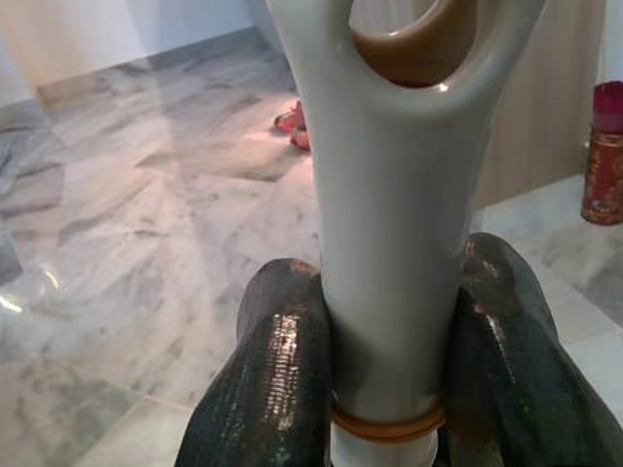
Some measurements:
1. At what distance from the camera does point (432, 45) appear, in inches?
Around 2.5 inches.
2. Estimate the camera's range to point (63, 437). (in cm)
Around 106.8 centimetres.
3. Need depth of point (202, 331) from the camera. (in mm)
Around 1223 millimetres.
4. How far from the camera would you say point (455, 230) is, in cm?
Around 7.0 centimetres.
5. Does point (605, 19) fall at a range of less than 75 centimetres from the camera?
No.
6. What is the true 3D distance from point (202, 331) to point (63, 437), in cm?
Around 33.0 centimetres.
